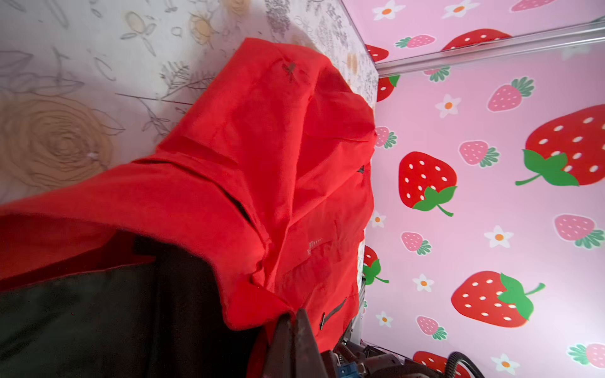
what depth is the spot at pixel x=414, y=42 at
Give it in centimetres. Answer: 55.3cm from the camera.
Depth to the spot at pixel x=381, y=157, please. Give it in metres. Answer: 0.744m from the camera.
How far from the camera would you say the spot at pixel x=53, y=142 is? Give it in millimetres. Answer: The depth is 98mm.
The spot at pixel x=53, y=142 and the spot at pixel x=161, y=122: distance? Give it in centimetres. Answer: It comes to 5.1cm.
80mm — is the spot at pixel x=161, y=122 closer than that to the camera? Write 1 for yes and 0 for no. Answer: 0
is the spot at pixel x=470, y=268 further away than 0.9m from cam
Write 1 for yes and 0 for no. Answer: 0
